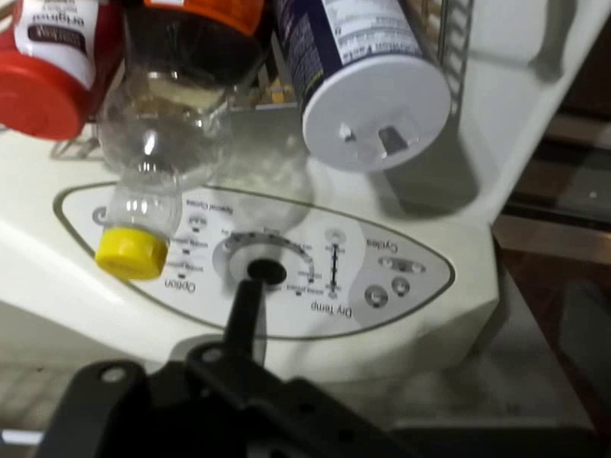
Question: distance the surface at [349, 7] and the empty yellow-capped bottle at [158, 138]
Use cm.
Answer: That's roughly 13 cm.

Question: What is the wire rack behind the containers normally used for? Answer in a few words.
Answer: Holding or storing items

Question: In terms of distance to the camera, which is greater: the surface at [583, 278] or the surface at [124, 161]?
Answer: The surface at [583, 278] is further away.

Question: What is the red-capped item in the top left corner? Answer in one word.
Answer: Bottle

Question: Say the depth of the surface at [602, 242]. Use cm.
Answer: 166 cm, roughly.

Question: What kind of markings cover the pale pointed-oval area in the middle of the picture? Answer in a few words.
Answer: Printed labels and small symbols

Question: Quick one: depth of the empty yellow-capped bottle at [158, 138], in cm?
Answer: It's roughly 32 cm from the lens.

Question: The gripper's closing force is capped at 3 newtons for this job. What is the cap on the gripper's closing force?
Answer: The gripper's closing force is capped at 3 newtons.

